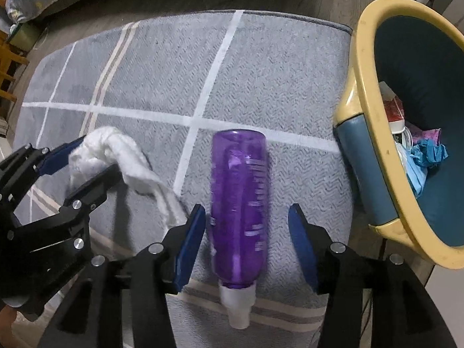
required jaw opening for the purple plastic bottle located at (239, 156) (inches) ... 1.3
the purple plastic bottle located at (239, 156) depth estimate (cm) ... 10.6
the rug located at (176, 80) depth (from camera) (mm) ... 149
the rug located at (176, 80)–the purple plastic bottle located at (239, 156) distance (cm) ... 9.3
